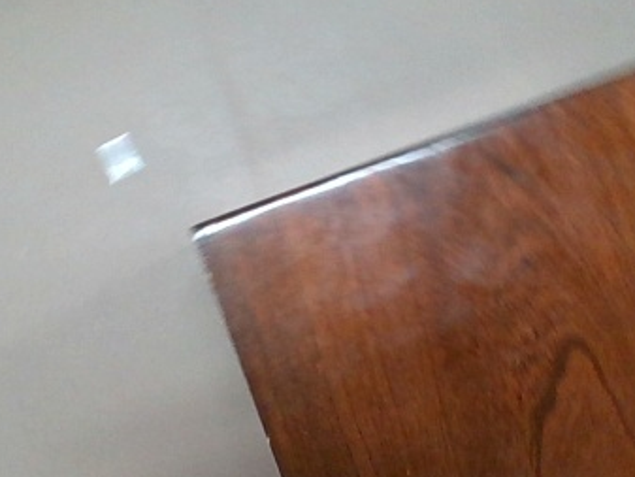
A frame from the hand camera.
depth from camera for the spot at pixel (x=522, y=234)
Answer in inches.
14.4 in
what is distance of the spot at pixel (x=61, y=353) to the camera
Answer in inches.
22.0 in
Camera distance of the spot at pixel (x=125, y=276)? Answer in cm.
56.1 cm
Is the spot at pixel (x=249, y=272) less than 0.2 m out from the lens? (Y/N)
N
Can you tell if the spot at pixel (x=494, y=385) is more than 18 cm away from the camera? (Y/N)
Y
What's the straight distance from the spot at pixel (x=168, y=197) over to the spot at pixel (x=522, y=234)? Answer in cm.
29.3 cm
